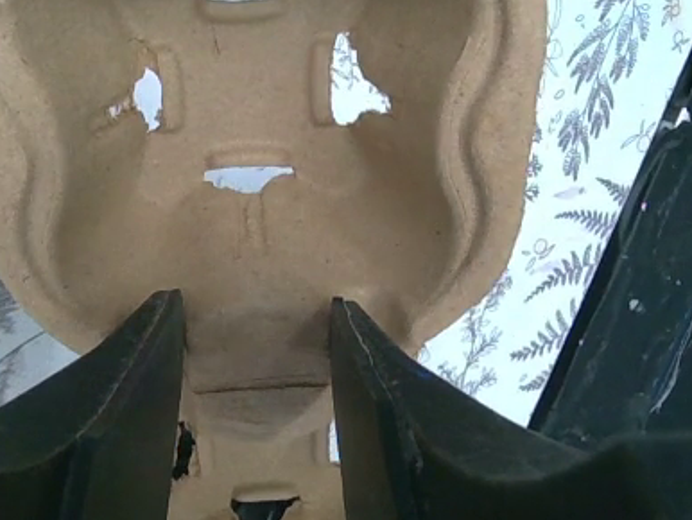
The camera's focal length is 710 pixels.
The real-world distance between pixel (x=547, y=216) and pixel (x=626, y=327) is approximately 8.7 cm.
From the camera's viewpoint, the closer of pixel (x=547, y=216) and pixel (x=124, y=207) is pixel (x=124, y=207).
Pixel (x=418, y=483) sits 6.9 cm from the camera.
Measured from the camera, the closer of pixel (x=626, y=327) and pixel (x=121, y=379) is pixel (x=121, y=379).
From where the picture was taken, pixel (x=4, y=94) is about 11.4 cm away.
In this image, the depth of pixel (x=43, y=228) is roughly 12.8 cm.
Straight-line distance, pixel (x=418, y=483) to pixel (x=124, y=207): 10.9 cm.
